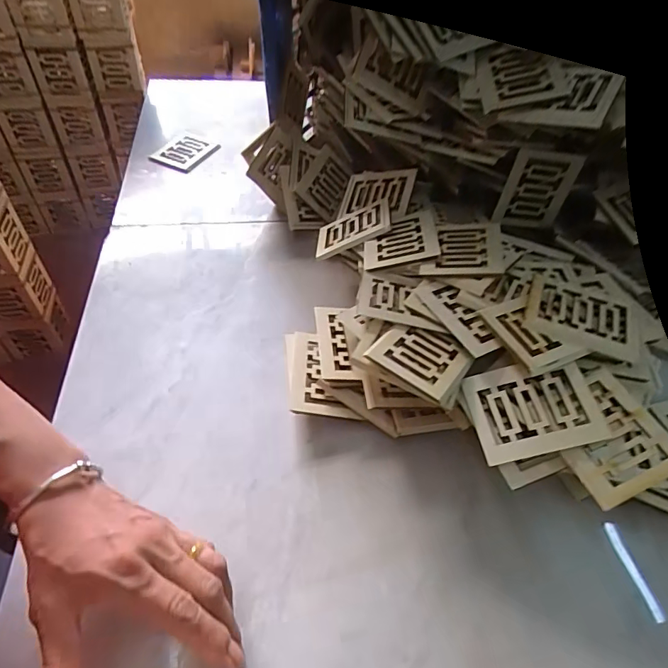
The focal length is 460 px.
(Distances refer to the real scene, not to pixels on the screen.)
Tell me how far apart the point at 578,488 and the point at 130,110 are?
880 millimetres

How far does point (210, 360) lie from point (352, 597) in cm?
23.3

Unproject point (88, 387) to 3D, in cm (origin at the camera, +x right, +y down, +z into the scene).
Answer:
(-22.1, 4.8, 41.0)

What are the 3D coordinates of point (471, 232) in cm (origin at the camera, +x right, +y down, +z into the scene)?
(12.3, -9.1, 40.9)

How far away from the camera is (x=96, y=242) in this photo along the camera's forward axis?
3.005 feet

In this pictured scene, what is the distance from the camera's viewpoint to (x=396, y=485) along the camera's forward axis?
0.358 meters

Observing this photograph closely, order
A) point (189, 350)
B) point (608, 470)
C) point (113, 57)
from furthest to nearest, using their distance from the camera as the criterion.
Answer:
1. point (113, 57)
2. point (189, 350)
3. point (608, 470)

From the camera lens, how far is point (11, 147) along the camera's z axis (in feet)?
2.523

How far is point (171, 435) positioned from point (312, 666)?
199 millimetres

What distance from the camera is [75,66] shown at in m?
0.734

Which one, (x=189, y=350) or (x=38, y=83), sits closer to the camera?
(x=189, y=350)

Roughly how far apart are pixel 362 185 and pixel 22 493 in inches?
15.70

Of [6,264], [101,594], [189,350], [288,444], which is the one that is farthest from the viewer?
[6,264]

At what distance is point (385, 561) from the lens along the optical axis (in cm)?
32.4

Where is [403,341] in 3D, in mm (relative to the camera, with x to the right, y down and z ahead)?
(52, 6, 347)

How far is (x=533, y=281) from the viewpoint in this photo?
0.369m

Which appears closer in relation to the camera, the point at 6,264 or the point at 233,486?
the point at 233,486

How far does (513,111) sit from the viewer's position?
37.8 centimetres

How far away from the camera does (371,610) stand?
11.95 inches

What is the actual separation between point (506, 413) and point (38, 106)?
84.3cm

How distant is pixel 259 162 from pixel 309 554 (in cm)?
41.3

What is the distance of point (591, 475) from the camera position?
294 millimetres

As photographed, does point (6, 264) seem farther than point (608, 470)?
Yes
